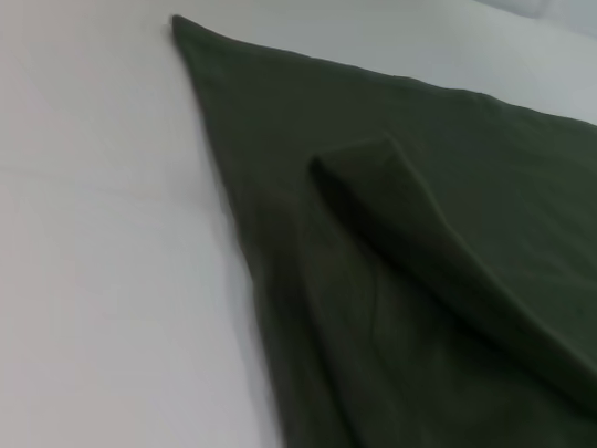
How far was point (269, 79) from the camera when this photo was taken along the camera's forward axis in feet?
1.42

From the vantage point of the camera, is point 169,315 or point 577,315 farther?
point 577,315

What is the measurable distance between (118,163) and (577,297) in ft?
0.79

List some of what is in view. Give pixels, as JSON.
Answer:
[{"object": "folded lip", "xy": [376, 176]}]

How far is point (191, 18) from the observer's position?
476 mm

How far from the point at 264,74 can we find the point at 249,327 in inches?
8.90

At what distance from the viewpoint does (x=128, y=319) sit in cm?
23.6

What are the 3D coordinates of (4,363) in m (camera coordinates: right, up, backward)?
(-0.090, -0.043, -0.205)

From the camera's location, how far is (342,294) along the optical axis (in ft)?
0.93

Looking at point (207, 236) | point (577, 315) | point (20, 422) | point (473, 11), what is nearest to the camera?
point (20, 422)

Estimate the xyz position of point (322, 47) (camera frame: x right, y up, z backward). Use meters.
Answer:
(0.018, 0.136, -0.524)

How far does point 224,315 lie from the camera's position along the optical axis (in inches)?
10.02

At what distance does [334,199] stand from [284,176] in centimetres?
2.8

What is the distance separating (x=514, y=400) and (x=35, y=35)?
30.9 cm

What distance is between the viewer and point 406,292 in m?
0.30

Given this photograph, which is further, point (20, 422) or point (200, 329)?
point (200, 329)

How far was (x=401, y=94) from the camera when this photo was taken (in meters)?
0.49

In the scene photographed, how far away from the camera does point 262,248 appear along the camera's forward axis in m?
0.29
